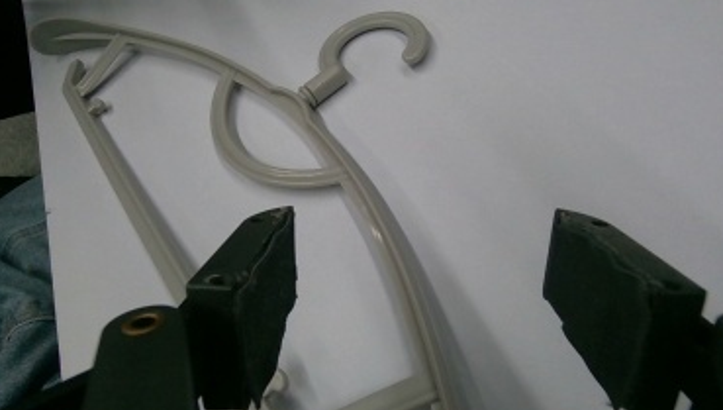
> For point (447,336) and point (375,6), which is farther from the camera? Tell me briefly.
Point (375,6), it's more distant.
> how far away is point (445,126) from the camera in this shot
Tell me briefly.
It's about 21 centimetres away.
> Point (234,85) is how far from the camera? Tell me briefly.
Point (234,85) sits about 27 centimetres away.
